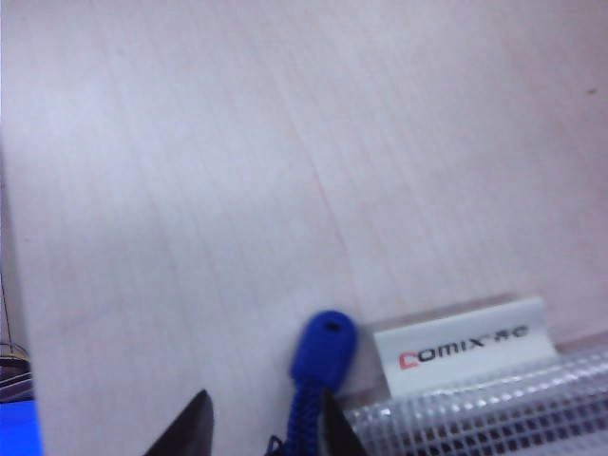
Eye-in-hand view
**Question:** Please say whether the white label lies to the right of the robot's hand. True or false?
**Answer:** True.

**Question:** The white label: still ahead of the fingertips after they advance 4 centimetres in the direction they face? True or false?
**Answer:** False.

